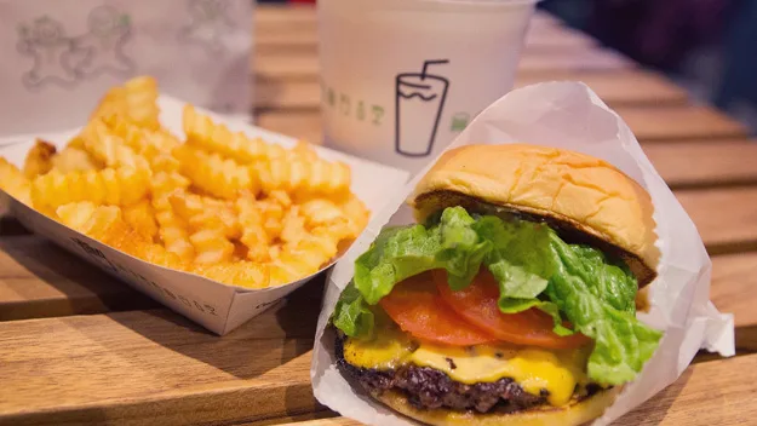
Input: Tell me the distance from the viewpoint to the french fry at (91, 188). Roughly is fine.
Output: approximately 42 cm
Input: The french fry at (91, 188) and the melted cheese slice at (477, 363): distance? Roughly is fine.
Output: approximately 17 cm
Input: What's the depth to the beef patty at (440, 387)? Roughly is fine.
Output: approximately 38 cm
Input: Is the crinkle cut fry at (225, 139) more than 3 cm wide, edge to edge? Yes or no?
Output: no
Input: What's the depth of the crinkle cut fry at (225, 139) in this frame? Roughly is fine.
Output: approximately 46 cm
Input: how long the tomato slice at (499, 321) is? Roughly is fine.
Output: approximately 6 cm
